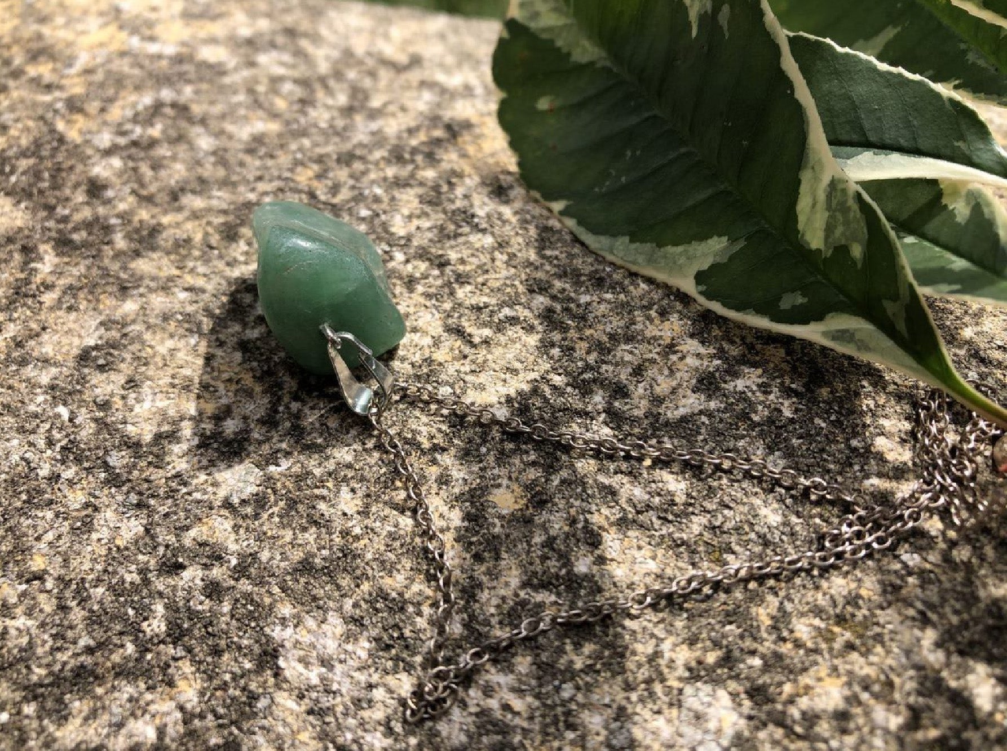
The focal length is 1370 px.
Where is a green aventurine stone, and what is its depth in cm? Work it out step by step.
Pixel: (320, 284)
Edge pixels: (264, 203), (375, 352)
Span in the image = √((375 − 264)² + (352 − 203)²) = 186 px
Actual span ≈ 2.0 cm
Depth = focal length × actual span / span in the image = 1370 × 2.0 / 186 = 14.7 cm
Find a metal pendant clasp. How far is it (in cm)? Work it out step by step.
Pixel: (348, 380)
Edge pixels: (326, 323), (381, 410)
Span in the image = √((381 − 326)² + (410 − 323)²) = 103 px
Actual span ≈ 1.1 cm
Depth = focal length × actual span / span in the image = 1370 × 1.1 / 103 = 14.6 cm
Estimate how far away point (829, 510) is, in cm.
13.8
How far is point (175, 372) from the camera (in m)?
0.152
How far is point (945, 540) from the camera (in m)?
0.133
